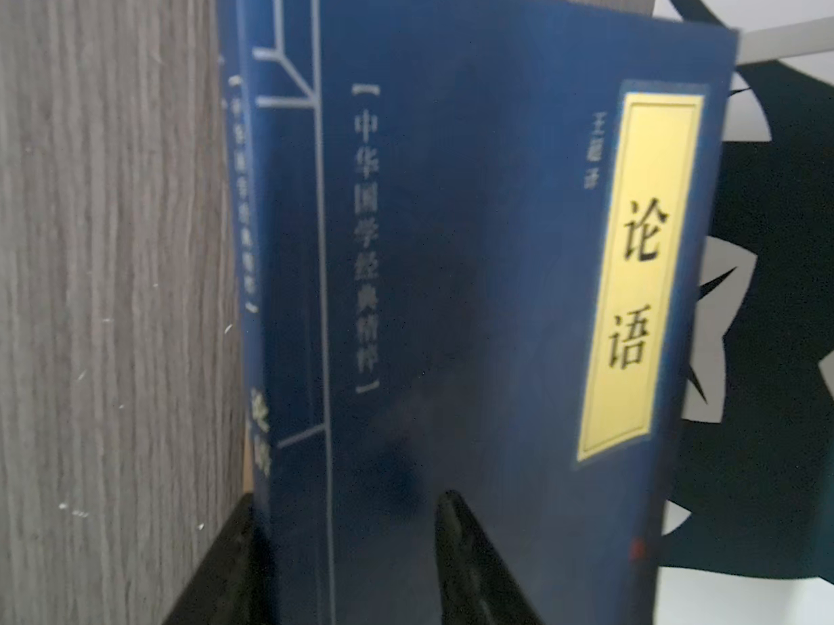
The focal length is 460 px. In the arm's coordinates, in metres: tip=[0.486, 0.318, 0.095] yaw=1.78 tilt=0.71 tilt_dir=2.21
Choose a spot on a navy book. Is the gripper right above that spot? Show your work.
Navy book: pixel (443, 265)
Where the gripper would land: (356, 514)
Offset right in the picture ≈ 0.015 m
Offset up in the picture ≈ 0.048 m
Picture right, in the arm's axes = (cos(yaw), sin(yaw)) = (cos(1.78), sin(1.78)) = (-0.208, 0.978)
Picture up, in the arm's axes = (-sin(yaw), cos(yaw)) = (-0.978, -0.208)
Move = offset right × picture right + offset up × picture up = 0.015 × (-0.208, 0.978) + 0.048 × (-0.978, -0.208) = (-0.050, 0.005) m
Target = tip + move = (0.486, 0.318) + (-0.050, 0.005) = (0.436, 0.323) m
Length of the move = √((-0.050)² + 0.005²) = 0.050 m
Lined up (within 0.02 m)? 0.050 ≥ 0.02, so no
